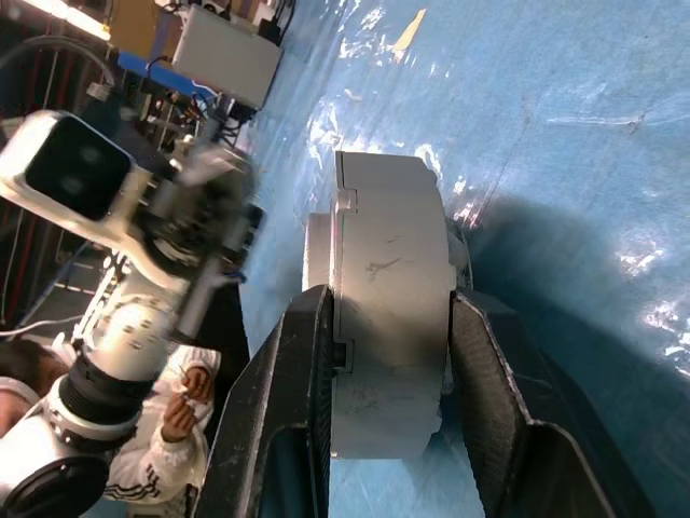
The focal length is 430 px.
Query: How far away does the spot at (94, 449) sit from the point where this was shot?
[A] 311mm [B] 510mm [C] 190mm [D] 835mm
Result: [A] 311mm
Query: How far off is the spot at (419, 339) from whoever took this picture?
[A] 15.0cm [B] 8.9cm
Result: [B] 8.9cm
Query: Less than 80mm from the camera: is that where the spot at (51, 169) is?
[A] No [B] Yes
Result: [A] No
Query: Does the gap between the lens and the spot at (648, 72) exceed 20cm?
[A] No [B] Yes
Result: [A] No
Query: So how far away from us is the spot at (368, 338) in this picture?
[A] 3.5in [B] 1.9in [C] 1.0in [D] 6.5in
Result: [A] 3.5in
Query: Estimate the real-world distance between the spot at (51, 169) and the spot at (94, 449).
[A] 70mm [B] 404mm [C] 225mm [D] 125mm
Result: [C] 225mm
